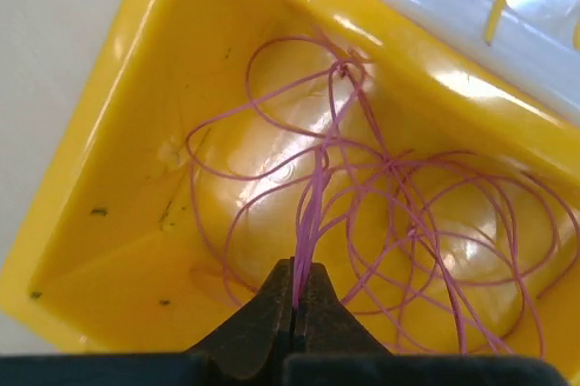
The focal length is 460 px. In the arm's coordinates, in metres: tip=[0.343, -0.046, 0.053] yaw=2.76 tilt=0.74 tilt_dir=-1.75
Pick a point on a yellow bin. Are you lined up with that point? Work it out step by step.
Yellow bin: pixel (109, 271)
Spot straight below the gripper: (322, 244)
Error right in the image ≈ -0.061 m
Error up in the image ≈ 0.000 m
Image right, in the arm's axes = (cos(yaw), sin(yaw)) = (cos(2.76), sin(2.76)) = (-0.928, 0.372)
Image up, in the arm's axes = (-sin(yaw), cos(yaw)) = (-0.372, -0.928)
Move = error right * image right + error up * image up = -0.061 * (-0.928, 0.372) + 0.000 * (-0.372, -0.928) = (0.057, -0.023) m
Target = tip + move = (0.343, -0.046) + (0.057, -0.023) = (0.400, -0.069) m
Distance to move = sqrt(0.057^2 + (-0.023)^2) = 0.061 m
Lined up (within 0.02 m)? 0.061 >= 0.02, so no
